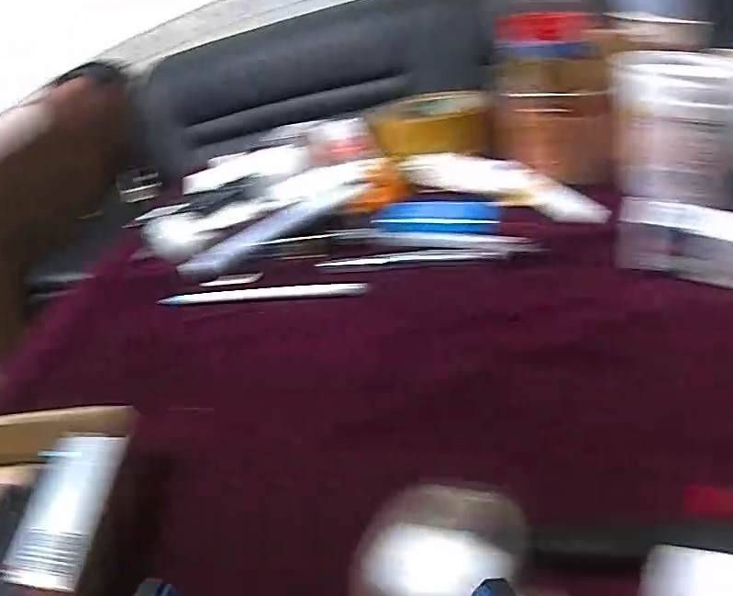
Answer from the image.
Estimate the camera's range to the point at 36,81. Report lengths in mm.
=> Roughly 1744 mm.
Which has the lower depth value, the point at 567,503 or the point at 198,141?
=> The point at 567,503.
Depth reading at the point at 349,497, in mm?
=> Roughly 239 mm.
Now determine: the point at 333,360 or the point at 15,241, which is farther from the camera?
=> The point at 15,241.
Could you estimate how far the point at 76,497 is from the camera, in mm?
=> Roughly 237 mm.
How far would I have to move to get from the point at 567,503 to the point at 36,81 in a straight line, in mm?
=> Roughly 2209 mm.
